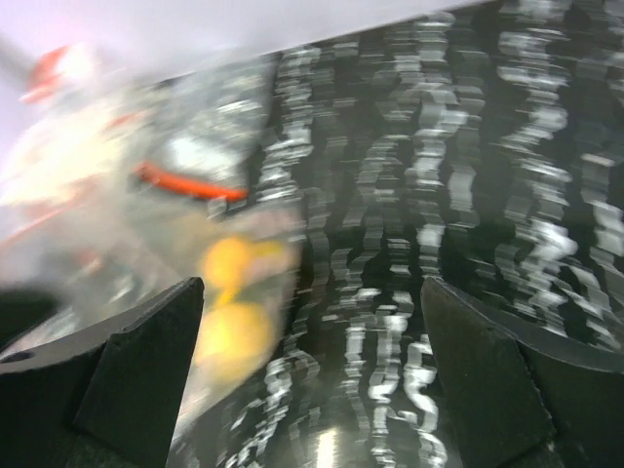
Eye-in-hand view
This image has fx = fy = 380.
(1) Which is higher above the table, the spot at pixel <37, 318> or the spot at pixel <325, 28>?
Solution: the spot at pixel <37, 318>
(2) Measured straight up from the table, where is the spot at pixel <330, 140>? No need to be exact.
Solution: about 0.00 m
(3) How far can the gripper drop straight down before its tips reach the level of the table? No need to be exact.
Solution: about 0.31 m
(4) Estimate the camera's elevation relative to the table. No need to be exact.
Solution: about 0.44 m
